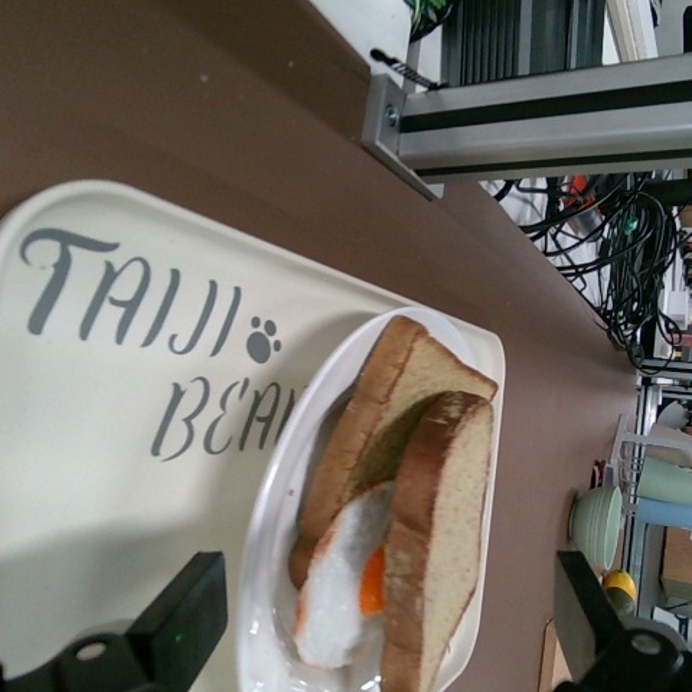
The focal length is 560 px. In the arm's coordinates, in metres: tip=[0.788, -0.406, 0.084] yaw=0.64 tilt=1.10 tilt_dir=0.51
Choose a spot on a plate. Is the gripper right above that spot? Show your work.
Plate: pixel (270, 663)
Going straight down, the gripper lands at: (184, 503)
Error right in the image: about 0.027 m
Error up in the image: about -0.085 m
Image right, in the arm's axes = (cos(yaw), sin(yaw)) = (cos(0.64), sin(0.64)) = (0.802, 0.597)
Image up, in the arm's axes = (-sin(yaw), cos(yaw)) = (-0.597, 0.802)
Move = error right * image right + error up * image up = 0.027 * (0.802, 0.597) + (-0.085) * (-0.597, 0.802) = (0.072, -0.052) m
New position = tip + move = (0.788, -0.406) + (0.072, -0.052) = (0.860, -0.458) m
Distance to move = sqrt(0.072^2 + (-0.052)^2) = 0.089 m
Lined up (within 0.02 m)? 0.089 >= 0.02, so no
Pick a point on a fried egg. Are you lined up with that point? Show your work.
Fried egg: pixel (343, 587)
Going straight down, the gripper lands at: (184, 503)
Error right in the image: about 0.056 m
Error up in the image: about -0.060 m
Image right, in the arm's axes = (cos(yaw), sin(yaw)) = (cos(0.64), sin(0.64)) = (0.802, 0.597)
Image up, in the arm's axes = (-sin(yaw), cos(yaw)) = (-0.597, 0.802)
Move = error right * image right + error up * image up = 0.056 * (0.802, 0.597) + (-0.060) * (-0.597, 0.802) = (0.081, -0.015) m
New position = tip + move = (0.788, -0.406) + (0.081, -0.015) = (0.869, -0.421) m
Distance to move = sqrt(0.081^2 + (-0.015)^2) = 0.082 m
Lined up (within 0.02 m)? 0.082 >= 0.02, so no
